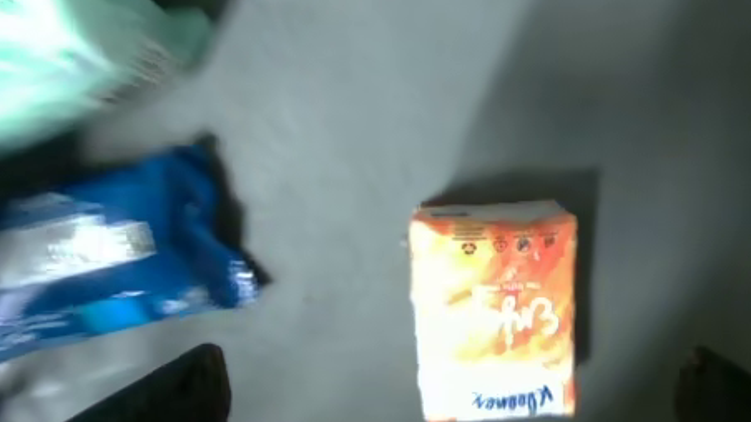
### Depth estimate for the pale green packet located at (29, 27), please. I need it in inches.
About 5.0 in

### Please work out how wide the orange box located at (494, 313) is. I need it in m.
About 0.051 m

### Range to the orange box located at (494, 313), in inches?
About 6.7 in

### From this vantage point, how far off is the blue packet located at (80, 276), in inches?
About 6.6 in

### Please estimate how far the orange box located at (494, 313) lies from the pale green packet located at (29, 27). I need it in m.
About 0.145 m

